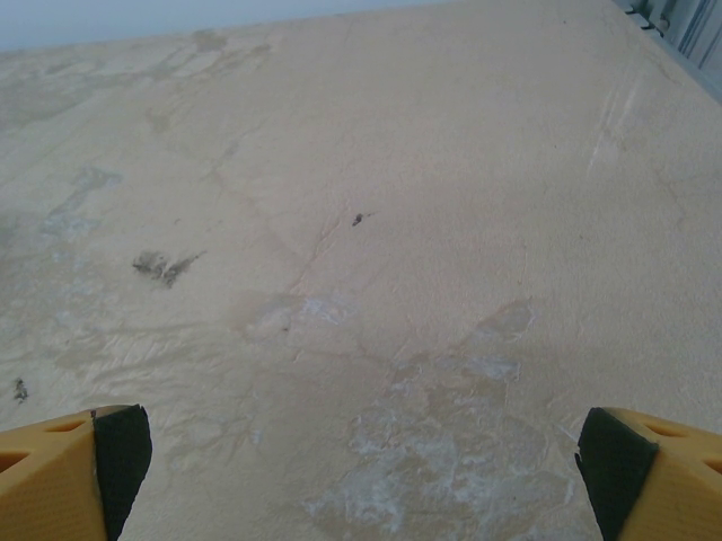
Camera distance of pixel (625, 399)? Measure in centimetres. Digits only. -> 15.9
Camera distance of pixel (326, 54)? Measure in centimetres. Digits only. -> 33.8
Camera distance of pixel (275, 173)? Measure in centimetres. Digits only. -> 25.4
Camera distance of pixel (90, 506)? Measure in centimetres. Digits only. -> 7.7
